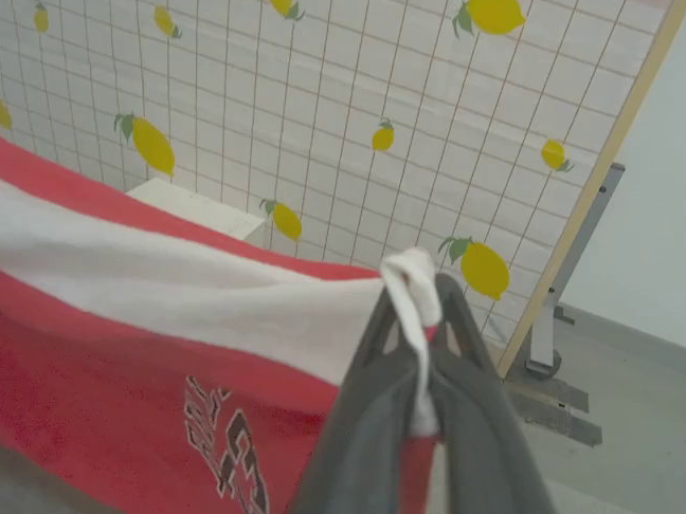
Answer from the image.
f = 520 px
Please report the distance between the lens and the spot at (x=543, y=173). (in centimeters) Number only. 67.7
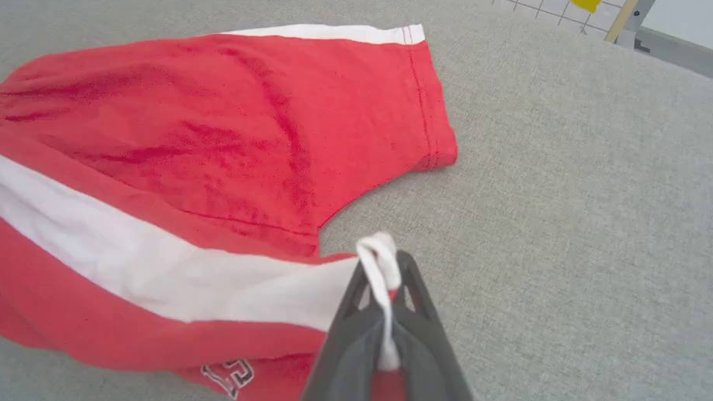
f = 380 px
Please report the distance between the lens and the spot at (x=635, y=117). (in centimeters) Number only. 28.3
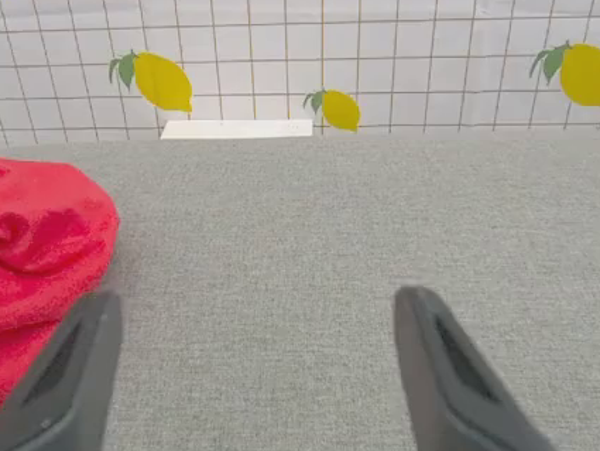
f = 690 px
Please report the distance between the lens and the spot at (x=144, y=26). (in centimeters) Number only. 96.3
